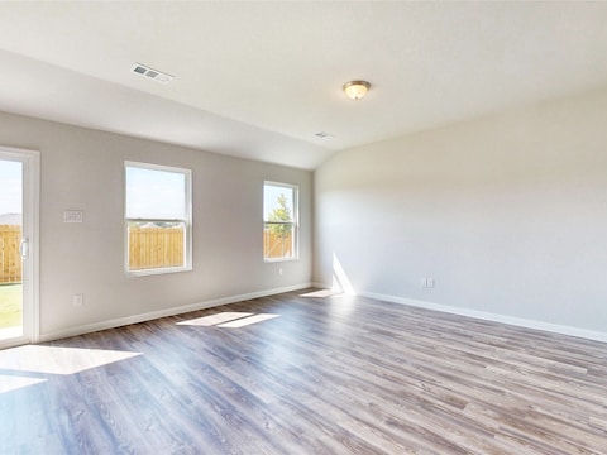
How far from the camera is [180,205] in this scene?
186 inches

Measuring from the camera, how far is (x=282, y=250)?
6.22 metres

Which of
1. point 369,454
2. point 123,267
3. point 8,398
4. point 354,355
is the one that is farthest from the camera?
point 123,267

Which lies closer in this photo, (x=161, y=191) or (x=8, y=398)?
(x=8, y=398)

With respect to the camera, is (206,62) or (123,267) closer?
(206,62)

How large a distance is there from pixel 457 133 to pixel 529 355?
115 inches

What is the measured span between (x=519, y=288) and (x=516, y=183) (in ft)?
4.28

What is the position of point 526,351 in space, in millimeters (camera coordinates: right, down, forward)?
(2178, 1217, 3182)

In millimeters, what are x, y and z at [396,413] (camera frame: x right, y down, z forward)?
(611, 1230, 2143)

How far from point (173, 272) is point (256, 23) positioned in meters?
3.42

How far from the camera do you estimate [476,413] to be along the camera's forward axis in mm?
2138

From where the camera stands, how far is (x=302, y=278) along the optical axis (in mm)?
6461

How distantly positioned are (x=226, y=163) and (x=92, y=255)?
231 centimetres

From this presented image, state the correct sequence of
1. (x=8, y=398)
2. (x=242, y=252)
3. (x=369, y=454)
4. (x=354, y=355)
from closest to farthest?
(x=369, y=454) → (x=8, y=398) → (x=354, y=355) → (x=242, y=252)

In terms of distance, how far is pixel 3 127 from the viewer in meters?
3.27

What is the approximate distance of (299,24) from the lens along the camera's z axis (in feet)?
7.61

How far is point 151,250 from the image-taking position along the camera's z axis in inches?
175

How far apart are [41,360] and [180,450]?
208cm

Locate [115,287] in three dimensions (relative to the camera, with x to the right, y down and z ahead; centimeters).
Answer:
(-234, 75, 402)

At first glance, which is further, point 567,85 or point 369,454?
point 567,85

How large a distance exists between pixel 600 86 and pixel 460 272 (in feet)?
8.36

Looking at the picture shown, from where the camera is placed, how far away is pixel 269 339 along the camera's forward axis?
355 centimetres

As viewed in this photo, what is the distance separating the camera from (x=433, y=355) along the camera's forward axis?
3.11 m
